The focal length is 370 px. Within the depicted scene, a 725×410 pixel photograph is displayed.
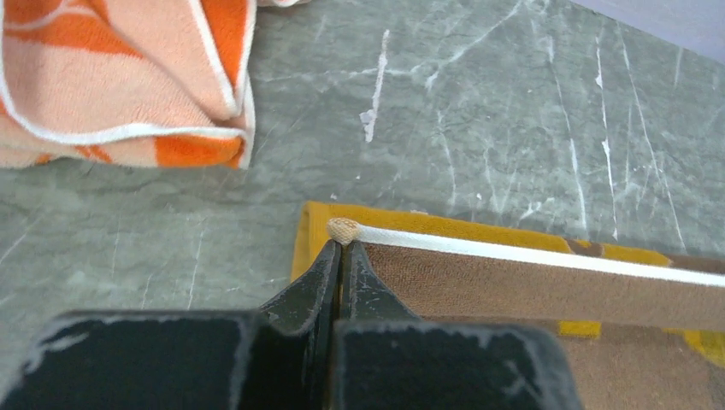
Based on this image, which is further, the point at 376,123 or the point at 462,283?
the point at 376,123

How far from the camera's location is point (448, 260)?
0.575 feet

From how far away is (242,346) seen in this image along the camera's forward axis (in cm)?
3.3

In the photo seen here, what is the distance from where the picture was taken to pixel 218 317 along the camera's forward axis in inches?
1.35

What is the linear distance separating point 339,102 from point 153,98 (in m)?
0.129

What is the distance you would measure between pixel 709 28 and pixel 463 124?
1.106 feet

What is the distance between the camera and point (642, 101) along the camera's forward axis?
0.369 meters

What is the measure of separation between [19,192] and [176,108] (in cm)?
10.4

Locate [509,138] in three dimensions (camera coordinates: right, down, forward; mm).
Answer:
(122, -57, 304)

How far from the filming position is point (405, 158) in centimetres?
27.0

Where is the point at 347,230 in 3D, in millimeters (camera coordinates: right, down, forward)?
(-5, 9, 145)

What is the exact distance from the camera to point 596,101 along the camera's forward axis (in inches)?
13.73

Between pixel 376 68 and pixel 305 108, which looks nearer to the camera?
pixel 305 108

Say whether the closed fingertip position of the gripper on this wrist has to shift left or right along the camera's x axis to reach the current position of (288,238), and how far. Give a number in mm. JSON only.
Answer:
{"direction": "left", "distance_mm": 39}

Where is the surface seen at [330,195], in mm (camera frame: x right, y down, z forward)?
(-21, -8, 246)

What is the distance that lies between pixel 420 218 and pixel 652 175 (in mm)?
253

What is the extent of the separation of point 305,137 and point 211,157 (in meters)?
0.079

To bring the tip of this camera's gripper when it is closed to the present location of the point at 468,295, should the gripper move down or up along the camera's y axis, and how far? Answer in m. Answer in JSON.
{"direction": "down", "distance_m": 0.029}

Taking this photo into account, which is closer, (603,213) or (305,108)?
(305,108)

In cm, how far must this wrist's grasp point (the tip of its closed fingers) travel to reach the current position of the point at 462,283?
7.2

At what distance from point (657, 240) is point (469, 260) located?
0.251 metres

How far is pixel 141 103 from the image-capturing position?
0.549 ft

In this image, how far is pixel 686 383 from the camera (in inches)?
11.08

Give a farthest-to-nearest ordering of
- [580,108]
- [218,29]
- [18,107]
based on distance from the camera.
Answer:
1. [580,108]
2. [218,29]
3. [18,107]

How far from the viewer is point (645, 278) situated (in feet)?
0.706

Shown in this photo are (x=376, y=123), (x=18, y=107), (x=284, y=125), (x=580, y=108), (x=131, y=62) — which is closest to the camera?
(x=18, y=107)

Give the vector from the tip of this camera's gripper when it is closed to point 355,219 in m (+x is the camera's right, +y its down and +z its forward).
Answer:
(0.002, -0.010, 0.085)
